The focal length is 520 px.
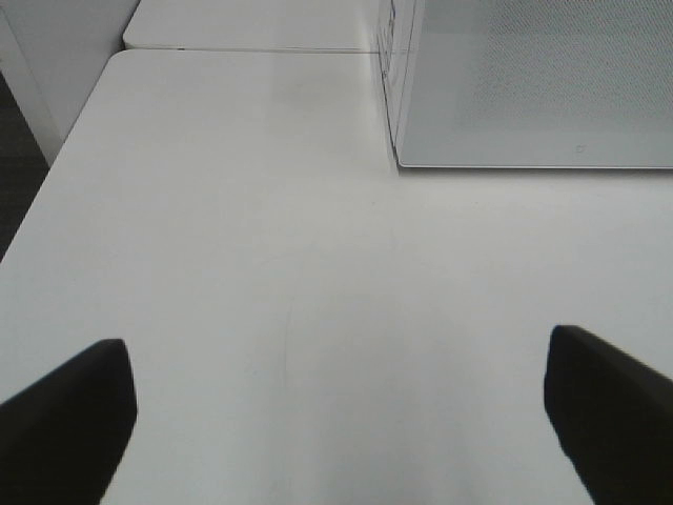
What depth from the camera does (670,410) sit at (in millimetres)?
82

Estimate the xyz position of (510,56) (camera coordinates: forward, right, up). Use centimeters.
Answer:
(43.0, 14.5, 14.2)

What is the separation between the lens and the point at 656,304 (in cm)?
42.2

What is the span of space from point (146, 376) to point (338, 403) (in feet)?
0.452

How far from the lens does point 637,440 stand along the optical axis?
8.9 centimetres

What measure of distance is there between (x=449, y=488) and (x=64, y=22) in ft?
1.907

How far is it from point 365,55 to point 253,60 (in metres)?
0.146

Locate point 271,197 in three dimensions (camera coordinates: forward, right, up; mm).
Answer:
(503, -61, 31)

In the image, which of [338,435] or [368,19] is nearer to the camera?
[338,435]

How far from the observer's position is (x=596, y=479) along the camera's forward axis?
0.336ft

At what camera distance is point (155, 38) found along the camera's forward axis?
708 mm

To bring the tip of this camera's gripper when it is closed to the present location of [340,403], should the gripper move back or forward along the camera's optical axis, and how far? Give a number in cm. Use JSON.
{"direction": "forward", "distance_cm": 24.0}

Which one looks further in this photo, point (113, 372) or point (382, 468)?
point (382, 468)

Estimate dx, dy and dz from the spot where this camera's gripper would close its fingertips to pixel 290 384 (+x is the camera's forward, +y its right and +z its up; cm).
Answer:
(24.9, -3.1, -7.8)

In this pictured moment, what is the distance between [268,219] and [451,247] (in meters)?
0.169

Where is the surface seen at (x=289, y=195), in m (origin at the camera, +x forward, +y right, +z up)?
(0.505, -0.044, 0.033)

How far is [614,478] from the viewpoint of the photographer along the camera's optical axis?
3.79 inches

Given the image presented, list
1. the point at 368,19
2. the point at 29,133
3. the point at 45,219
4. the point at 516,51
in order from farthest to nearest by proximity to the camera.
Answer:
the point at 368,19 → the point at 29,133 → the point at 45,219 → the point at 516,51

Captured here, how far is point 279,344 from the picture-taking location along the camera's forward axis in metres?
0.392

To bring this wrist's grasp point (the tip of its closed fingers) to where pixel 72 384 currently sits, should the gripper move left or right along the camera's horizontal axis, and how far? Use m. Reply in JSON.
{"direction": "left", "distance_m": 0.048}

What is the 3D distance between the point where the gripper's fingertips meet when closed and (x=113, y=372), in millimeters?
48

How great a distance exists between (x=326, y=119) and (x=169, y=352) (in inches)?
12.55

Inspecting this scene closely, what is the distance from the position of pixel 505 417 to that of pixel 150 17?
693 mm

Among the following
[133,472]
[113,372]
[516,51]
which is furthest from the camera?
[516,51]

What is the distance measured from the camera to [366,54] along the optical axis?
2.257 feet

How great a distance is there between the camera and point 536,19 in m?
0.407

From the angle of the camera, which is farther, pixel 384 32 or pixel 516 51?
pixel 384 32
